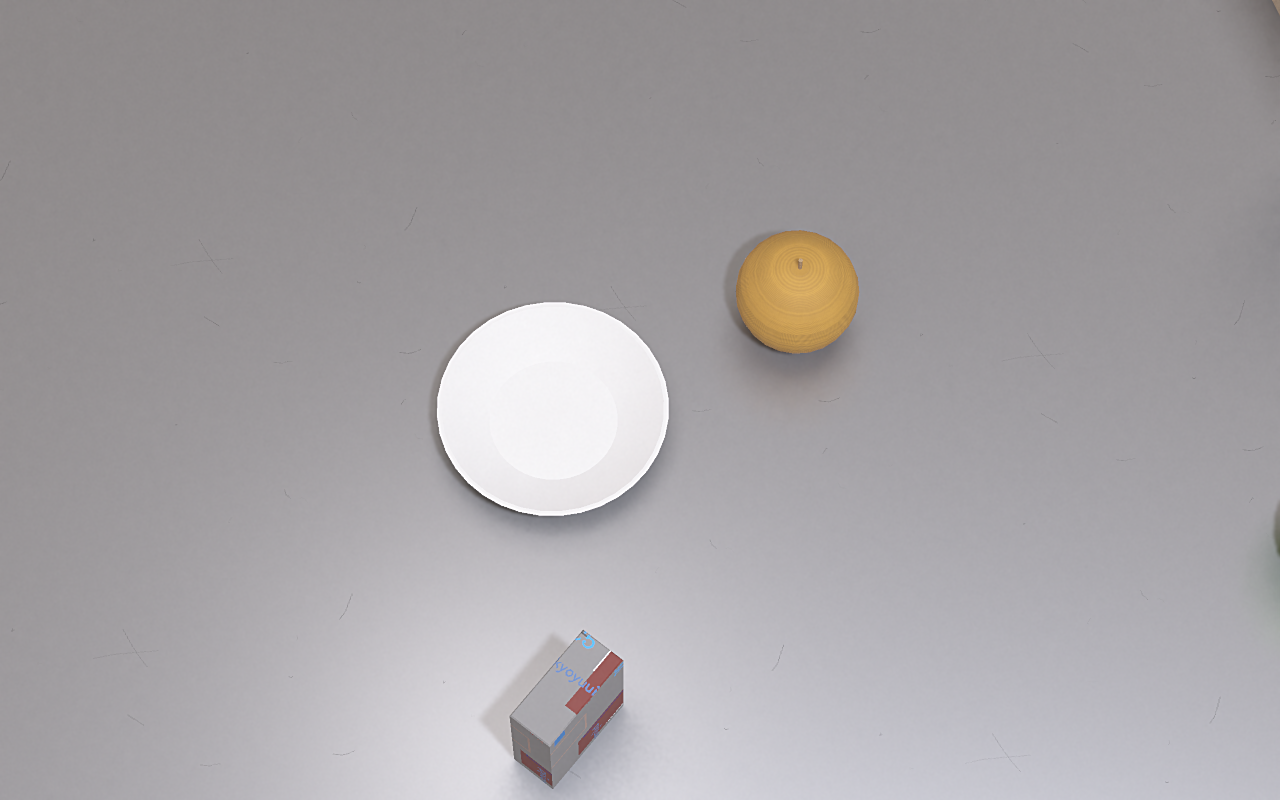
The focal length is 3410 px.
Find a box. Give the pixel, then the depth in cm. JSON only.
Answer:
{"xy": [567, 709], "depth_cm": 193.7}

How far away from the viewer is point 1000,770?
6.599ft

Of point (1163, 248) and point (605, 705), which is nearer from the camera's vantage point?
point (605, 705)

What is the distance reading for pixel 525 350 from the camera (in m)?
2.107

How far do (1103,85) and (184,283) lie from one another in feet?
1.966

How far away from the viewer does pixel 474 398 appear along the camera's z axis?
2093 mm

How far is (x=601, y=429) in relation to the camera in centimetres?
209.2

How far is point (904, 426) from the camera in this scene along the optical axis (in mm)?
2097

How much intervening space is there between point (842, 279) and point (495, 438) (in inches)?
9.18

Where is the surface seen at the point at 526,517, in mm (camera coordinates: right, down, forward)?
(-69, 71, 2073)

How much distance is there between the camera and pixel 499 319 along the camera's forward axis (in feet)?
6.886

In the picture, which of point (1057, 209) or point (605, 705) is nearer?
point (605, 705)

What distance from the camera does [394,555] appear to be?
2.063 m

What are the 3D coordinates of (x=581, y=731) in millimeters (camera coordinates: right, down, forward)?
(-34, 192, 1973)

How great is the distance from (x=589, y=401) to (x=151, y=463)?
0.888ft

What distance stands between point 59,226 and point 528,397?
0.320 m

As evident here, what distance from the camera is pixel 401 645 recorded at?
2.041 meters
